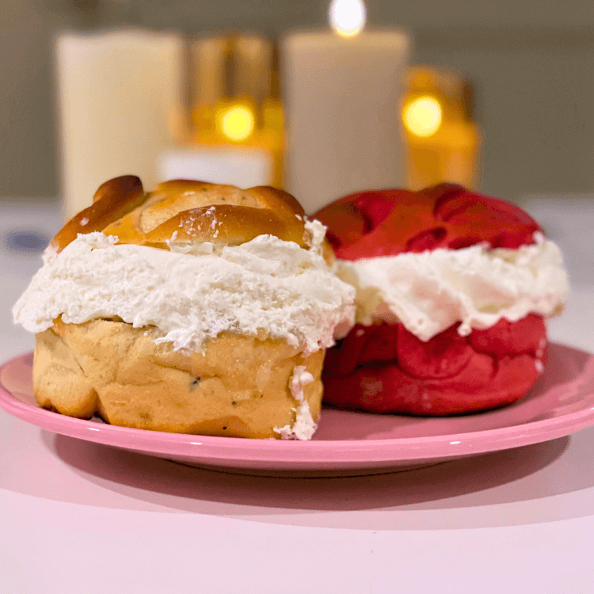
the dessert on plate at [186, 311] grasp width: 101 mm
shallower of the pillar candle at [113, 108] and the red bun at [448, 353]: the red bun
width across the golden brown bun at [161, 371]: 81 mm
